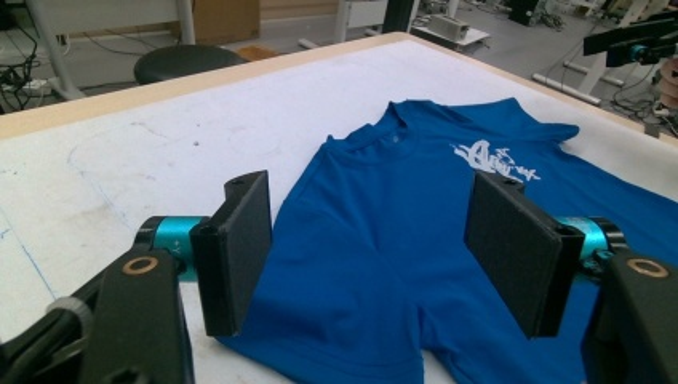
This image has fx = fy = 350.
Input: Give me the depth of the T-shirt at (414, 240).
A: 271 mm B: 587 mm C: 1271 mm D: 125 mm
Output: A
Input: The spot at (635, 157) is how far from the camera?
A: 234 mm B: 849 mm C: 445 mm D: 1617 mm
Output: C
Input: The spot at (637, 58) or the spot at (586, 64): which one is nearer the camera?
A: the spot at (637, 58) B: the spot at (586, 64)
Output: A
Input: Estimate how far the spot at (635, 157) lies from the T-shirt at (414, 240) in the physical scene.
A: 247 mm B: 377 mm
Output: B
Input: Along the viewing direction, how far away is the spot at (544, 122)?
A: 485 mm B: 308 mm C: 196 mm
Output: A
